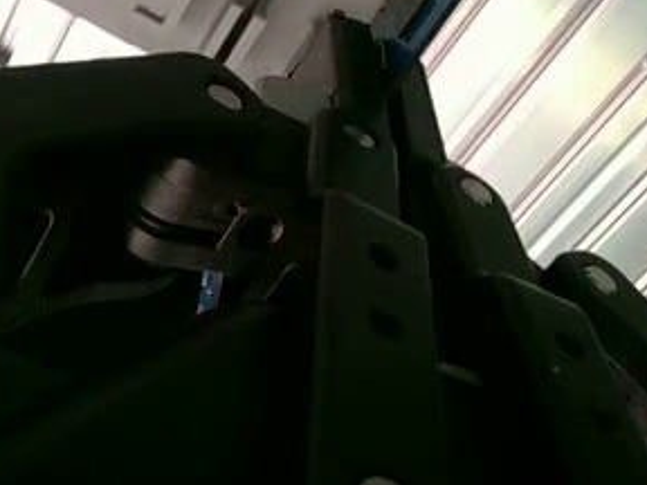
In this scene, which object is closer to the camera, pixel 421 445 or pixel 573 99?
pixel 421 445

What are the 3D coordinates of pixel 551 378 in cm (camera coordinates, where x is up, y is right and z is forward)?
(-1.4, 2.3, 9.3)

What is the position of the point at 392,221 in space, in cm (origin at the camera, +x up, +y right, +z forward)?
(0.3, 0.8, 10.6)

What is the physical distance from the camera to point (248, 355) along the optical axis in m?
0.086

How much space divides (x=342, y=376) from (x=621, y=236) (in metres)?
0.373

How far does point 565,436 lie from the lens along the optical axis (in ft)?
0.283

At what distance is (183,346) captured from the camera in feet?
0.272

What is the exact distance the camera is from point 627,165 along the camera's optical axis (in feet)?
1.321

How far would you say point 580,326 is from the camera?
0.345ft

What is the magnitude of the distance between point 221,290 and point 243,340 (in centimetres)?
2.7

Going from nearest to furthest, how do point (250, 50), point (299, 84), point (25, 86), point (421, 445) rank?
point (421, 445) < point (25, 86) < point (299, 84) < point (250, 50)

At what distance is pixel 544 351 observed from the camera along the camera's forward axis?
97mm

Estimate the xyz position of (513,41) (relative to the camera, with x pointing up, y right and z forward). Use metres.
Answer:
(0.084, 0.079, 0.367)

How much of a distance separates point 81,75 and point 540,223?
34.4 centimetres

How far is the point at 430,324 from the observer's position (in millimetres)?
93

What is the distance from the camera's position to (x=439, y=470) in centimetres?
7.7

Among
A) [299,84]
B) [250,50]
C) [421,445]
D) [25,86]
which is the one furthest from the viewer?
[250,50]

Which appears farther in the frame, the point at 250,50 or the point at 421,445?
the point at 250,50

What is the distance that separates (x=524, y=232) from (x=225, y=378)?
0.362 metres

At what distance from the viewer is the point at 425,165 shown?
0.442 ft

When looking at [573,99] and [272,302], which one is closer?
[272,302]
